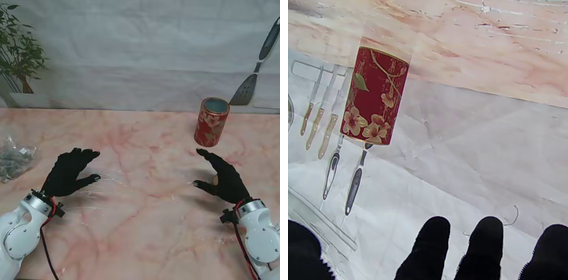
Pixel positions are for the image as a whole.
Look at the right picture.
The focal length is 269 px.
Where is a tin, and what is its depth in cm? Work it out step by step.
Pixel: (375, 95)
Edges: (349, 91), (399, 103)
Apparent size = sqrt((399 - 349)**2 + (103 - 91)**2) = 51 px
Real size ~ 9.2 cm
Distance = focal length * real size / apparent size = 269 * 9.2 / 51 = 48.5 cm
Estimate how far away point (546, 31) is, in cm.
22.4
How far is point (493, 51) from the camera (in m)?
0.310
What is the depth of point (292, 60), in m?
0.959
